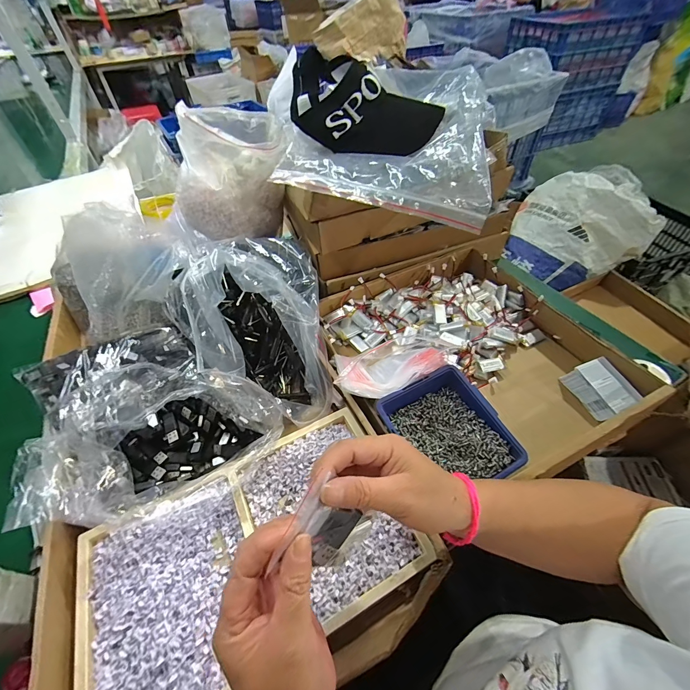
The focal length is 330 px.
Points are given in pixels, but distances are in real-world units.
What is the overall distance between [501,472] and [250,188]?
54.4cm

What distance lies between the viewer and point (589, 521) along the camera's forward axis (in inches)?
10.46

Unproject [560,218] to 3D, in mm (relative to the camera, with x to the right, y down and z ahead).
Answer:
(719, -421, 1094)

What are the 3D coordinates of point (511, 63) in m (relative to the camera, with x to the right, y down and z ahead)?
(0.720, -1.216, 1.417)

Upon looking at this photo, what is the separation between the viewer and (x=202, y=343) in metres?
0.399

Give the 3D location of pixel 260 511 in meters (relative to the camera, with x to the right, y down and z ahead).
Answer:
(-0.095, 0.189, 0.373)

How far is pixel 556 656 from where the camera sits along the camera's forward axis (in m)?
0.234

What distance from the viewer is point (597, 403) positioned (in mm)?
434

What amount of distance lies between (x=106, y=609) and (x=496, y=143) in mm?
770

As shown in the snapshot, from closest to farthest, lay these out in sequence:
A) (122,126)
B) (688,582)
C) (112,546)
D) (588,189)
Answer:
(688,582), (112,546), (588,189), (122,126)

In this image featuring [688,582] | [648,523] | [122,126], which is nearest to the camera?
[688,582]

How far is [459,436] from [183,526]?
32.6 centimetres

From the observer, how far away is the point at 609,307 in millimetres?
1144

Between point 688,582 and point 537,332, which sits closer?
point 688,582

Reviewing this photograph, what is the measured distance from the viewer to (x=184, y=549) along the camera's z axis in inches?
13.43

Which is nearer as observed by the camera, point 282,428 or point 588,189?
point 282,428

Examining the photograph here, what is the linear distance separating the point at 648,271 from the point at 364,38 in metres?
1.544

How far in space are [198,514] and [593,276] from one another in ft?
4.466

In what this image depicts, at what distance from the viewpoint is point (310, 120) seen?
18.93 inches

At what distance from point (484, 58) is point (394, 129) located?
166.5 centimetres

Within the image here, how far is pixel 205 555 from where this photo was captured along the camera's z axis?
34.5 cm

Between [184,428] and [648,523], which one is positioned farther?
[184,428]

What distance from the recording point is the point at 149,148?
158.2 cm
